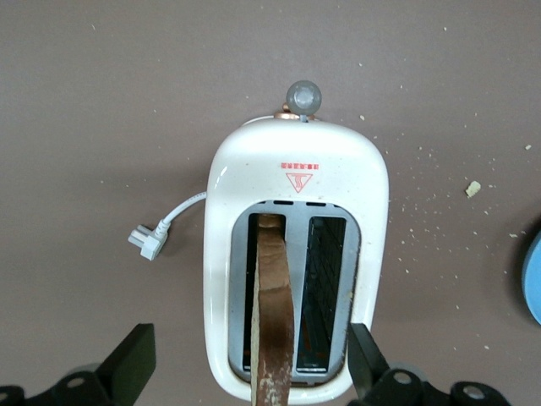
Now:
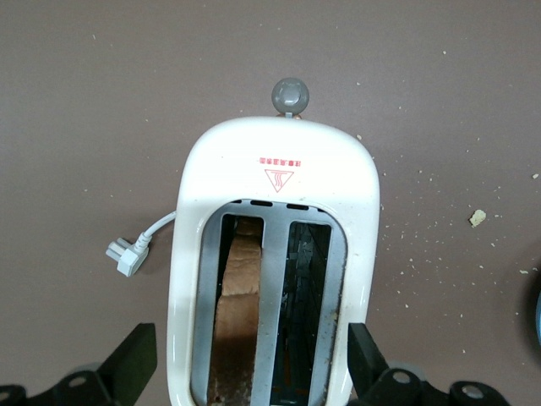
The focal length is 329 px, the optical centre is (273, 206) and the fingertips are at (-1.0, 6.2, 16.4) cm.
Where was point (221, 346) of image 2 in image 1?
[266, 335]
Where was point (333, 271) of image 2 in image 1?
[348, 257]
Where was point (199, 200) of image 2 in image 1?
[228, 204]
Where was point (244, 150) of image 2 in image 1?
[266, 156]
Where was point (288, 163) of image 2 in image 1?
[307, 167]
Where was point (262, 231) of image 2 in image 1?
[284, 225]
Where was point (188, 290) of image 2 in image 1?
[223, 280]
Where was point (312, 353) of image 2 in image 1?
[328, 322]
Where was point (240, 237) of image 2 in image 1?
[264, 231]
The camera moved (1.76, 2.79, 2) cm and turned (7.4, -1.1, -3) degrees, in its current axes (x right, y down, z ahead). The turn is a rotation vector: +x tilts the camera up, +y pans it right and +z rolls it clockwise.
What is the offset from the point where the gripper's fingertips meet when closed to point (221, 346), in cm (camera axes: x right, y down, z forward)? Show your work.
In image 1: (266, 335)
Lens distortion: small
Without the rotation = (266, 335) rotated by (-7.4, 1.1, 3) degrees = (264, 386)
Parallax in x = 264 - 221 = 43 px
Pixels from centre = 264 - 273 = -9 px
Depth = (focal length * move right - pixels from centre * move ahead) / parallax = (329 * 1.76 - (-9) * 2) / 43 = (579.04 - (-18)) / 43 = 597.04 / 43 = 13.9 cm
Right of the camera = (x - centre x) * depth / focal length = (221 - 273) * 13.9 / 329 = -2.2 cm
Down from the camera = (y - centre y) * depth / focal length = (346 - 206) * 13.9 / 329 = 5.9 cm
Offset = (right, down, depth) - fingertips = (-2.2, 5.9, 13.9) - (-1.0, 6.2, 16.4) = (-1.2, -0.3, -2.5) cm
Between the fingers? yes
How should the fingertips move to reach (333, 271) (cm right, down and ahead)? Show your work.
In image 1: (348, 257)
Lens distortion: small
Without the rotation = (348, 257) rotated by (-7.4, 1.1, 3) degrees = (353, 306)
Parallax in y = 306 - 271 = 35 px
Pixels from centre = 306 - 206 = 100 px
Depth = (focal length * move down - pixels from centre * move ahead) / parallax = (329 * 2.79 - 100 * 2) / 35 = (917.91 - 200) / 35 = 717.91 / 35 = 20.5 cm
Right of the camera = (x - centre x) * depth / focal length = (333 - 273) * 20.5 / 329 = 3.7 cm
Down from the camera = (y - centre y) * depth / focal length = (271 - 206) * 20.5 / 329 = 4.1 cm
Offset = (right, down, depth) - fingertips = (3.7, 4.1, 20.5) - (-1.0, 6.2, 16.4) = (4.7, -2.1, 4.1) cm
Between the fingers? no
